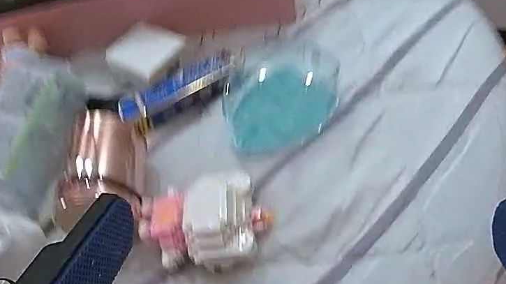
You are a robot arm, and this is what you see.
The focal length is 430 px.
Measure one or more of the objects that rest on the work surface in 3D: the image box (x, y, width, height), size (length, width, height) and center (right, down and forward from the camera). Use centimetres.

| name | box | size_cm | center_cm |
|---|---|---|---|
| pink and white toy | [139, 172, 133, 99] | [5.7, 3.9, 2.2] | [-2.2, 4.1, 19.3] |

